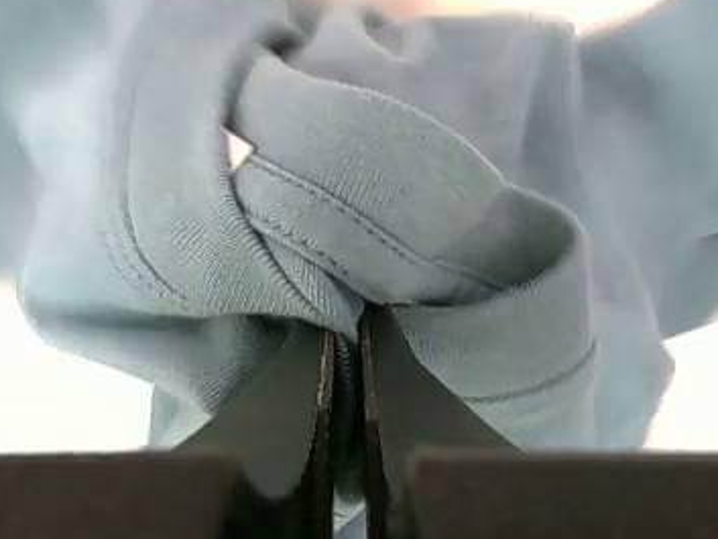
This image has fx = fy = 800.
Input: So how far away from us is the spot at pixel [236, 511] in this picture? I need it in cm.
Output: approximately 4 centimeters
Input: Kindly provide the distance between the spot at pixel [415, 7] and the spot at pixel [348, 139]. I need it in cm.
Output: approximately 23 centimeters
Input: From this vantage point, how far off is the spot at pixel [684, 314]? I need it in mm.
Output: approximately 320 millimeters
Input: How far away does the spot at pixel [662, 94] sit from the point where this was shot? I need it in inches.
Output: approximately 12 inches
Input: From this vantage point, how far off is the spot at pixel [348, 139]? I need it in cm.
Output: approximately 13 centimeters
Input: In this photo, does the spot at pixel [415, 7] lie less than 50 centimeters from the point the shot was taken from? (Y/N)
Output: Y
